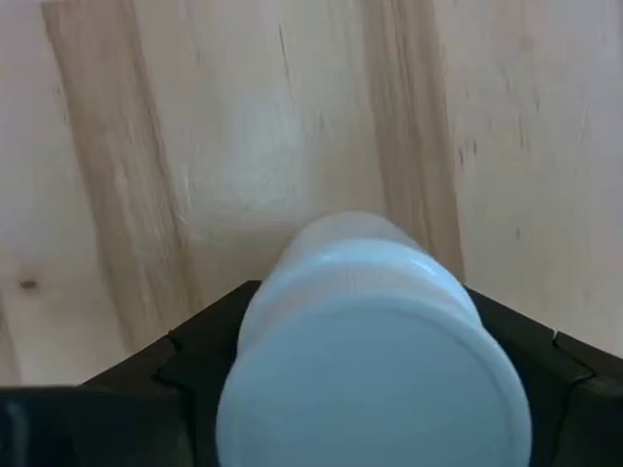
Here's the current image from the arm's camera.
**Compute the depth of the pill bottle at (x=364, y=350) in camera coordinates. Give it in m. No need to be exact. Answer in JSON.**
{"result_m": 0.06}

**Along the viewing direction, how far away is the spot at pixel (x=81, y=157)? Give it in m. No need to be exact. Answer in JSON.**
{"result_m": 0.11}

**How much farther away does the spot at pixel (x=25, y=110) sit than the spot at pixel (x=532, y=404)? Give it in m. No need to be exact. Answer in JSON.**
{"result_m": 0.05}

**How far is it from the spot at pixel (x=25, y=110) over to the pill bottle at (x=364, y=350)? Give it in m. No need to be exact. Answer in JSON.**
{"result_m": 0.11}

**How far does the camera sit from the spot at pixel (x=64, y=291)? Give it in m. No need to be exact. Answer in JSON.**
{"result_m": 0.12}

